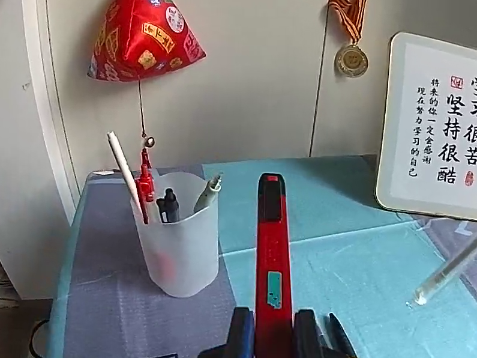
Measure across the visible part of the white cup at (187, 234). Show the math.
Physical size ≈ 6.9 cm
Edge pixels: (139, 235), (217, 234)
Apparent size = √((217 - 139)² + (235 - 234)²) = 78 px
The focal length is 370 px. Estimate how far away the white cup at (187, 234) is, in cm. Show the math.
Distance = focal length · physical size / apparent size = 370 · 6.9 / 78 = 32.7 cm
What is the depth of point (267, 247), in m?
0.14
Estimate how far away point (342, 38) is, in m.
0.64
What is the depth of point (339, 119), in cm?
76.3
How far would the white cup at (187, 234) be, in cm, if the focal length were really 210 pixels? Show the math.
Distance = focal length · physical size / apparent size = 210 · 6.9 / 78 = 18.6 cm
